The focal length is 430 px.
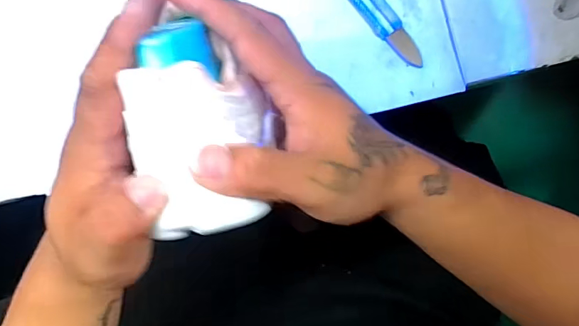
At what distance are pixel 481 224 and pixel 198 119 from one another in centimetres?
17.3

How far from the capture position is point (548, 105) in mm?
1140

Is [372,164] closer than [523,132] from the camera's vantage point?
Yes

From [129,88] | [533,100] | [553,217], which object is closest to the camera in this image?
[129,88]

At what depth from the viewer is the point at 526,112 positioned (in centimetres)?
116.1

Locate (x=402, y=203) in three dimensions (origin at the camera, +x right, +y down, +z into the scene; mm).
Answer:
(66, 23, 247)

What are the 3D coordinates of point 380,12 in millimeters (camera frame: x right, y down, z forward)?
(85, -140, 389)

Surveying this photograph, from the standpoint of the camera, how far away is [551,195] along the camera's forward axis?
110.5 centimetres

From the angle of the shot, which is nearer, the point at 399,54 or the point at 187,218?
the point at 187,218

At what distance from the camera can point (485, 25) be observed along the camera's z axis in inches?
15.88

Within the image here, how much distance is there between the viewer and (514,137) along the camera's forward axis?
3.835 ft

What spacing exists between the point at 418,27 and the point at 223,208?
0.945ft

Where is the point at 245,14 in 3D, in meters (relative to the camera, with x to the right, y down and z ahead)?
(-0.023, -0.078, 0.226)

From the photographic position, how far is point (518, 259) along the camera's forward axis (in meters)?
0.270

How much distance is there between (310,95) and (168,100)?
7.0 centimetres

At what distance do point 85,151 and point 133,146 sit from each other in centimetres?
2.6

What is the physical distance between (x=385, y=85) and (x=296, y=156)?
9.09 inches

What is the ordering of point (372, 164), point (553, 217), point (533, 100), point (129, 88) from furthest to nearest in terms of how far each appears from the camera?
1. point (533, 100)
2. point (553, 217)
3. point (372, 164)
4. point (129, 88)

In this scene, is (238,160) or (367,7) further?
(367,7)

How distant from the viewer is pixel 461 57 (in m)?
0.410

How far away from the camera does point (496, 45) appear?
403mm

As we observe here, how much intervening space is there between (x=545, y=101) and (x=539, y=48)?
34.53 inches

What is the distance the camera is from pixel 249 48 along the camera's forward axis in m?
0.223
